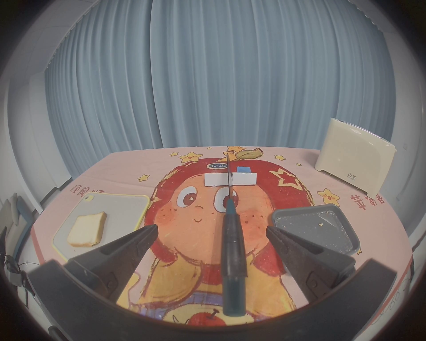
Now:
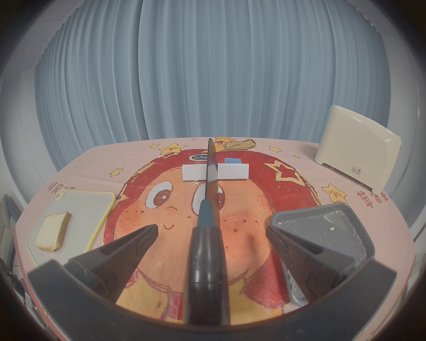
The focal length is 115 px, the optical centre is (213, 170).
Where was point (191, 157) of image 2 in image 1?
[208, 165]
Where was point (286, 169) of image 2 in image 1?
[288, 176]
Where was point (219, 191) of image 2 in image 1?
[234, 194]
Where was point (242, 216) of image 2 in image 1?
[251, 212]
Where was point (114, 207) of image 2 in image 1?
[150, 207]
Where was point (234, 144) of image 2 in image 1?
[244, 153]
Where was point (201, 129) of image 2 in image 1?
[212, 136]
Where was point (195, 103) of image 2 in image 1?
[206, 111]
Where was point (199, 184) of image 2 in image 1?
[218, 189]
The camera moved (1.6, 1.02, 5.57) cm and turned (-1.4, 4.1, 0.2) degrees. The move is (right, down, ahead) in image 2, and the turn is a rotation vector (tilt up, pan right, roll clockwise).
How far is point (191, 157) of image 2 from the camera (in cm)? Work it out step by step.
Match in image 1: (208, 165)
Lens distortion: small
Corrected for the turn = (208, 165) rotated by (1.4, -4.1, -0.2) degrees = (200, 162)
Disparity in x = 200 - 191 = 9 px, too small to triangulate
Depth ≈ 27.2 cm
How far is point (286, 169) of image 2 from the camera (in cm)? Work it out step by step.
Match in image 1: (288, 176)
Lens distortion: too large to triangulate
Depth ≈ 22.2 cm
